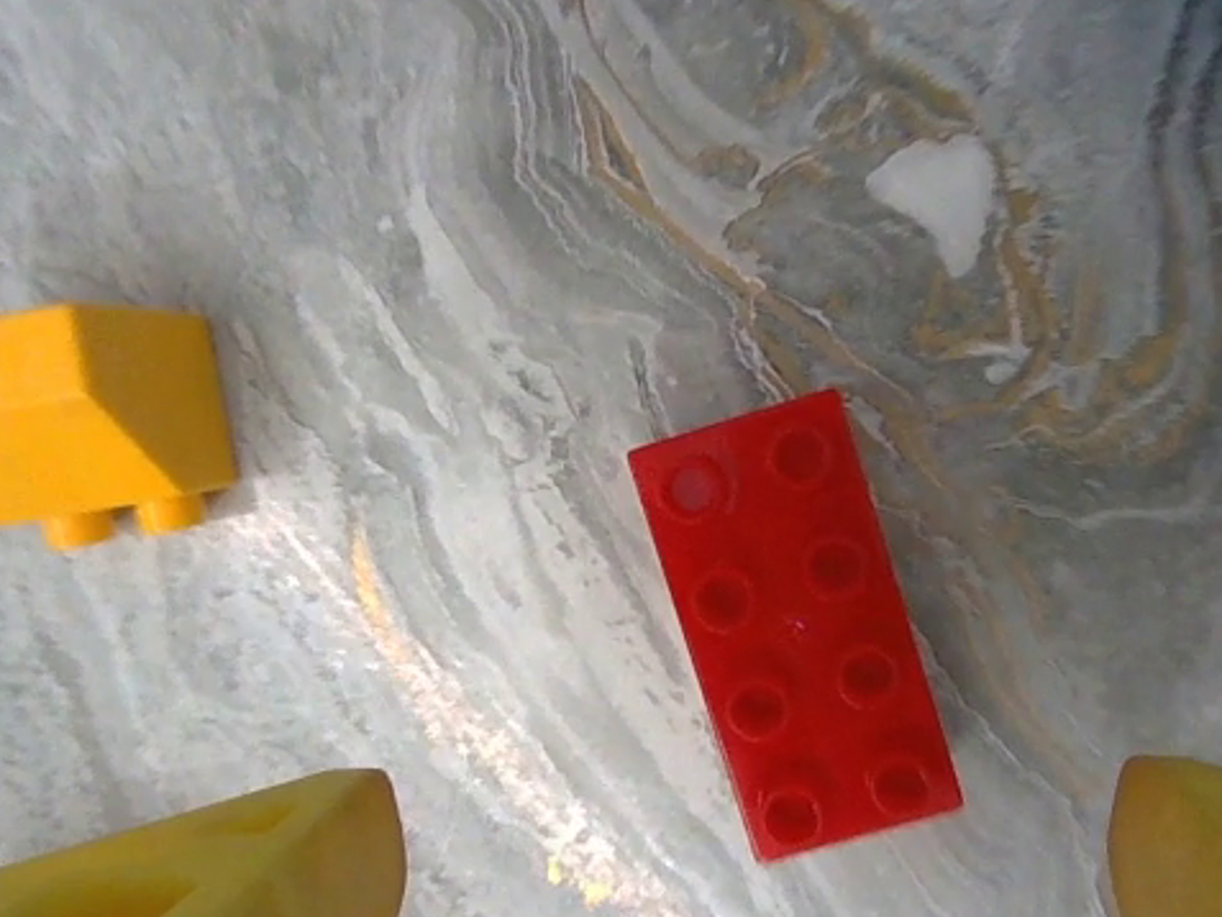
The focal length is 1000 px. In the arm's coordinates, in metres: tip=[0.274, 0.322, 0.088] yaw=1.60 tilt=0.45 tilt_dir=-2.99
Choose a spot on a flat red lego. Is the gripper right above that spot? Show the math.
Flat red lego: pixel (798, 621)
Where the gripper would land: (775, 683)
Gap right in the picture ~ 0.003 m
Gap up in the picture ~ 0.009 m
Picture right, in the arm's axes = (cos(yaw), sin(yaw)) = (cos(1.60), sin(1.60)) = (-0.029, 1.000)
Picture up, in the arm's axes = (-sin(yaw), cos(yaw)) = (-1.000, -0.029)
Move = gap right * picture right + gap up * picture up = 0.003 * (-0.029, 1.000) + 0.009 * (-1.000, -0.029) = (-0.009, 0.003) m
Goal = tip + move = (0.274, 0.322) + (-0.009, 0.003) = (0.265, 0.325) m
Length of the move = sqrt((-0.009)**2 + 0.003**2) = 0.009 m
Lined up (within 0.02 m)? 0.009 < 0.02, so yes
